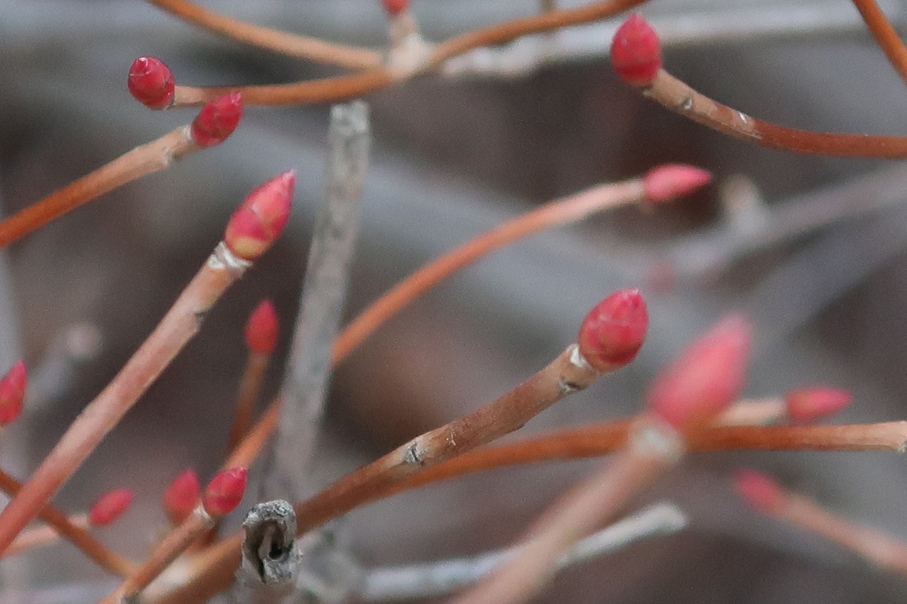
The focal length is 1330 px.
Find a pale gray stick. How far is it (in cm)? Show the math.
Position in the image: (319, 304)
Endpoints: (284, 495), (357, 100)
Span in pixels = sqrt((357 - 284)^2 + (495 - 100)^2) = 402 px
Physical span: about 4.9 cm
Depth = focal length * physical span / span in pixels = 1330 * 4.9 / 402 = 16.2 cm
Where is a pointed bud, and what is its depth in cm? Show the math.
Position in the image: (703, 377)
Endpoints: (666, 420), (748, 321)
Span in pixels = sqrt((748 - 666)^2 + (420 - 321)^2) = 129 px
Physical span: about 1.1 cm
Depth = focal length * physical span / span in pixels = 1330 * 1.1 / 129 = 11.3 cm
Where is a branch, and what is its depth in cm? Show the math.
Position in the image: (492, 559)
Endpoints: (359, 595), (686, 519)
Span in pixels = sqrt((686 - 359)^2 + (595 - 519)^2) = 336 px
Physical span: about 4.6 cm
Depth = focal length * physical span / span in pixels = 1330 * 4.6 / 336 = 18.2 cm
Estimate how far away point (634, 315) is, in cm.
10.7
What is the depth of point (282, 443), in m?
0.16
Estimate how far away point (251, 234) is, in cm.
12.3
